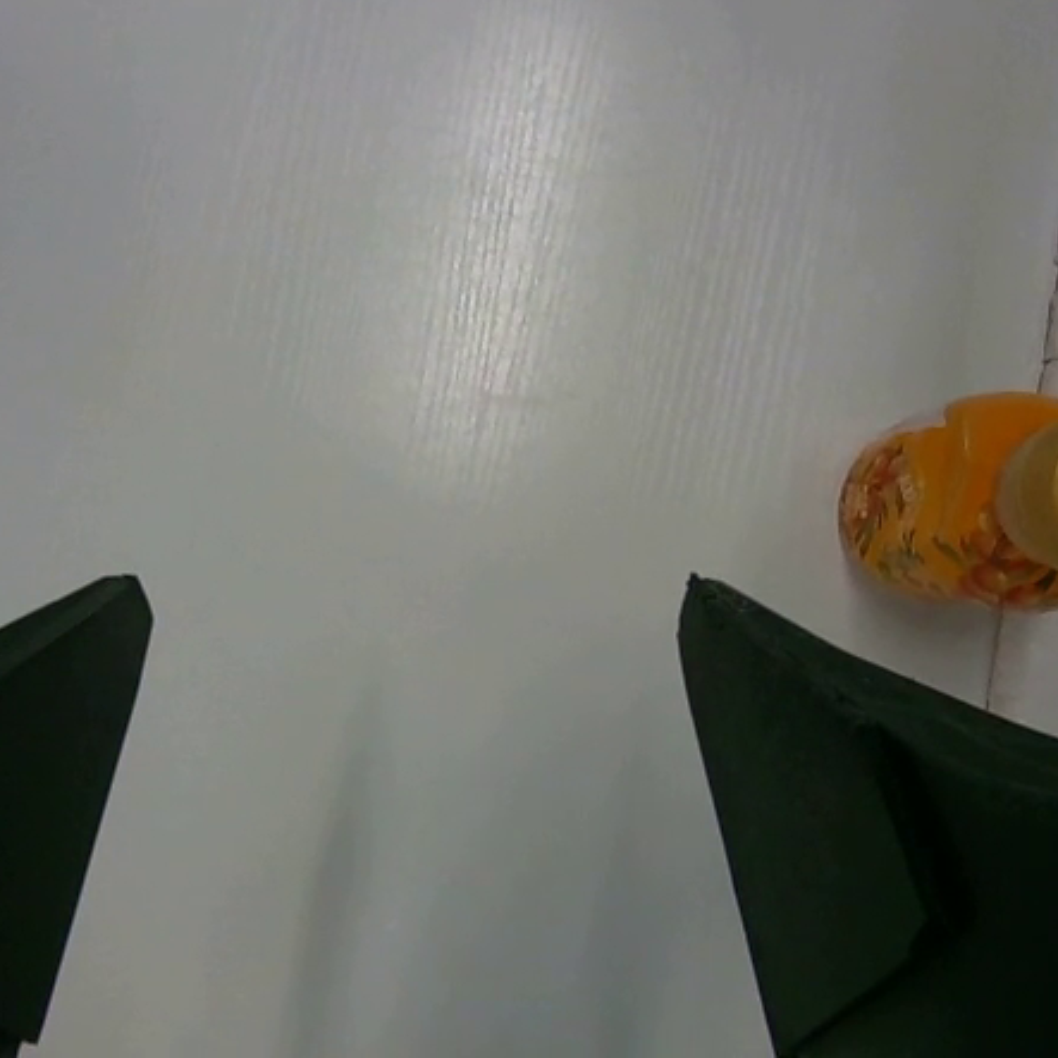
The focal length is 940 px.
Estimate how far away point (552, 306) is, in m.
0.346
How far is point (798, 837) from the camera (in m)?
0.101
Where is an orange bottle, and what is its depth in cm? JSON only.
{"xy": [1018, 497], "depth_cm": 23.1}
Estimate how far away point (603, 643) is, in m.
0.336
